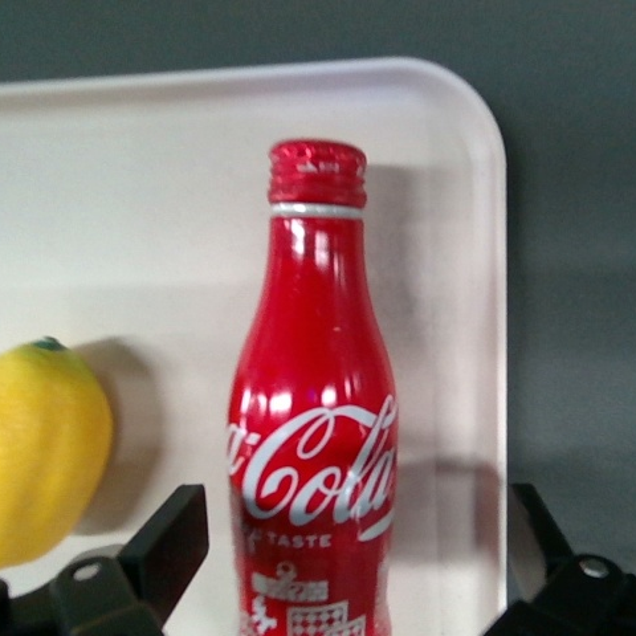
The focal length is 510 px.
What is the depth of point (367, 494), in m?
0.140
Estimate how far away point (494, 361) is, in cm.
17.5
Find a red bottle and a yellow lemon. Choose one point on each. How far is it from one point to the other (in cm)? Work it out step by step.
Red bottle: at (314, 411), depth ≈ 13.2 cm
Yellow lemon: at (31, 410), depth ≈ 15.5 cm
Difference across the image ≈ 9.1 cm
Depth difference = 15.5 − 13.2 = 2.3 cm
Straight-line distance = √(difference across the image² + depth difference²) = √(9.1² + 2.3²) = 9.4 cm
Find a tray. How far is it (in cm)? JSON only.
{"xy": [110, 211], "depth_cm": 18.5}
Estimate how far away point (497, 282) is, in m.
0.171
